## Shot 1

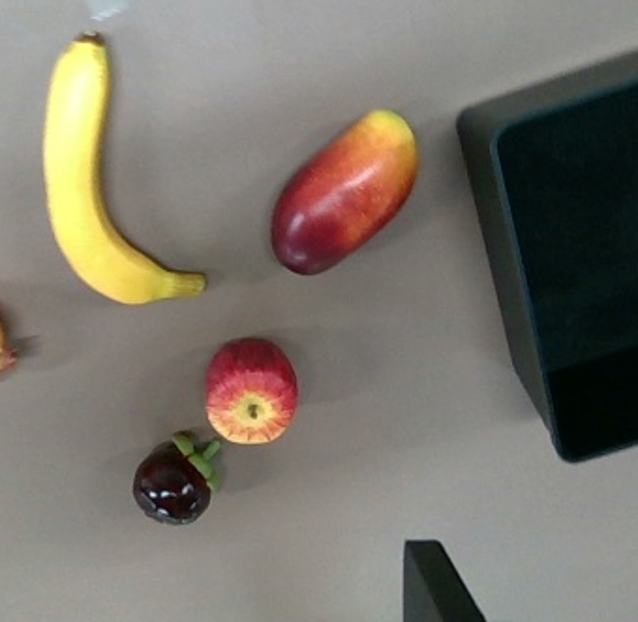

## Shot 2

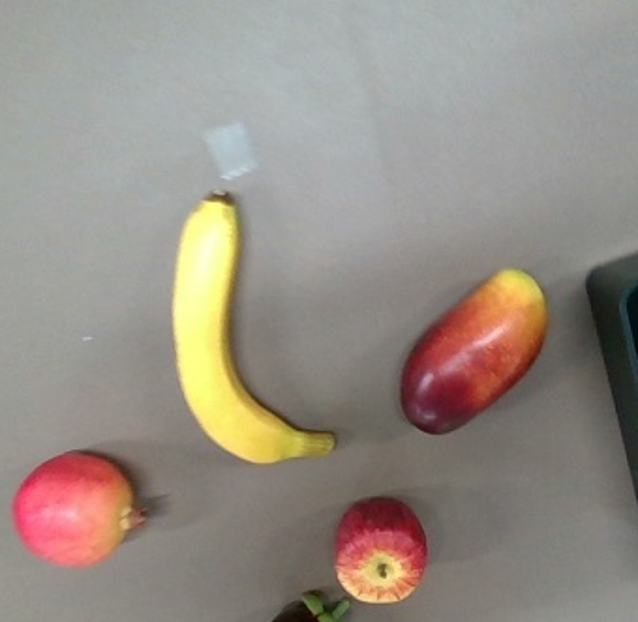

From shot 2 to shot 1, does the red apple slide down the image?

No

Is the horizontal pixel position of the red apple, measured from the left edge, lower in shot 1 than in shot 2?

Yes

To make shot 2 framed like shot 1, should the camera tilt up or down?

Down

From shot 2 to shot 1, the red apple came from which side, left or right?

Right

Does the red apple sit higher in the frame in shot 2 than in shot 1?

No

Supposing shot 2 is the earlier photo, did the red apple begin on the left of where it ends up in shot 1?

No

